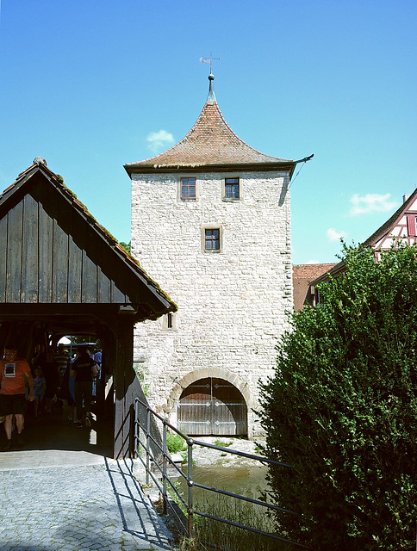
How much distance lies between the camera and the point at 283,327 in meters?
17.3

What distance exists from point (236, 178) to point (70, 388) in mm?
11356

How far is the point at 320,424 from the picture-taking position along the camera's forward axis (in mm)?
3646

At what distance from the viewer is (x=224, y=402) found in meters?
17.7

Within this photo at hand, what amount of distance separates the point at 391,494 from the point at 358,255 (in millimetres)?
1993

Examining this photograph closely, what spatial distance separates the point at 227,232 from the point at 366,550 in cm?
1487

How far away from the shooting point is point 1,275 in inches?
240

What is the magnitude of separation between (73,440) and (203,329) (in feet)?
32.0

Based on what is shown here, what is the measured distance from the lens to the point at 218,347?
680 inches

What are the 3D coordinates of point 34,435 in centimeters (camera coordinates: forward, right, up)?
(831, -303, -279)

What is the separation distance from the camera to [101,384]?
1416 cm

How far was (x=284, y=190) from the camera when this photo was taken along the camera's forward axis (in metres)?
18.2

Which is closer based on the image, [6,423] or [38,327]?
[6,423]

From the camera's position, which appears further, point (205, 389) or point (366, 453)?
point (205, 389)

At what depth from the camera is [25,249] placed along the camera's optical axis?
20.3 ft

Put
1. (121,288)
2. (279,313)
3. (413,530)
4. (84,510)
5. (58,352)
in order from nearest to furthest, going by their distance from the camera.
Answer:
(413,530)
(84,510)
(121,288)
(58,352)
(279,313)

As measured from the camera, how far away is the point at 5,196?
19.8 feet

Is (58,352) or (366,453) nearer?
(366,453)

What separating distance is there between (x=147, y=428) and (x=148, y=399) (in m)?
12.2

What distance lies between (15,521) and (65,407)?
265 inches

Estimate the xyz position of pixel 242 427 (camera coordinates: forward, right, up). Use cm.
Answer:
(1766, 126, -563)

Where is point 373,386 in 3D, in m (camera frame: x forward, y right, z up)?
(3.62, 1.25, -0.84)

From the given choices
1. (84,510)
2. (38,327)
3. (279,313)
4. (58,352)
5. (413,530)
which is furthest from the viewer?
(279,313)
